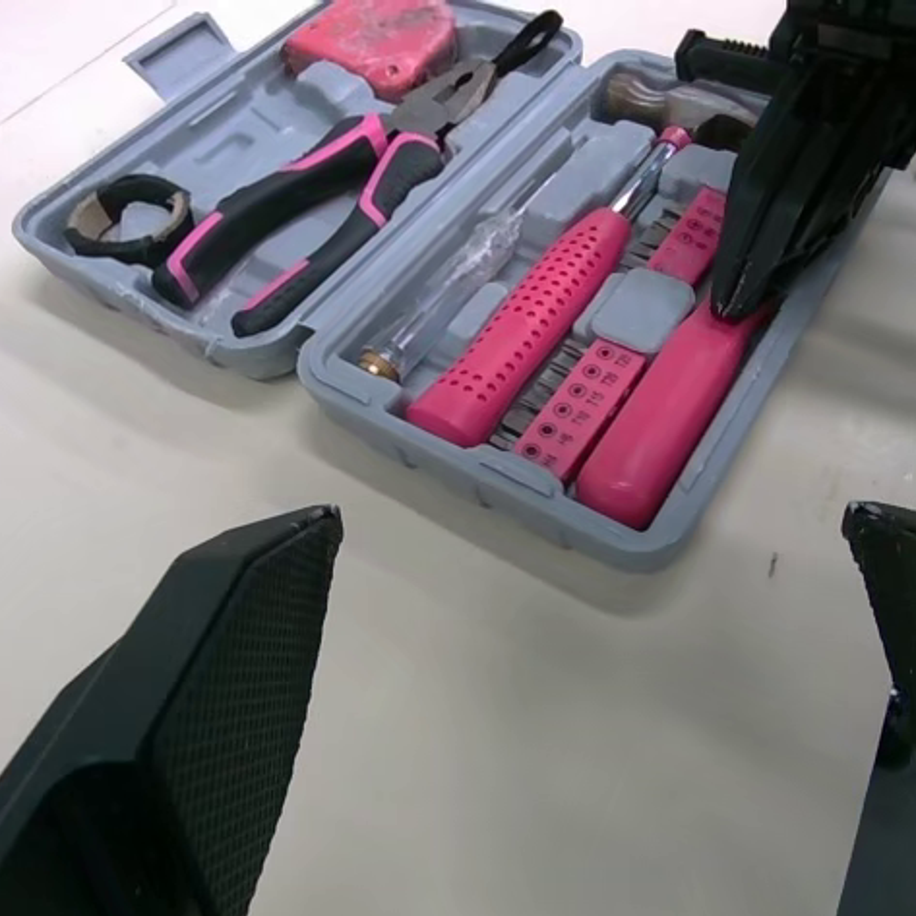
**Question:** Am I right that the pink tool handle at 471,396 is wider than 3 centimeters?
1: No
2: Yes
**Answer:** 1

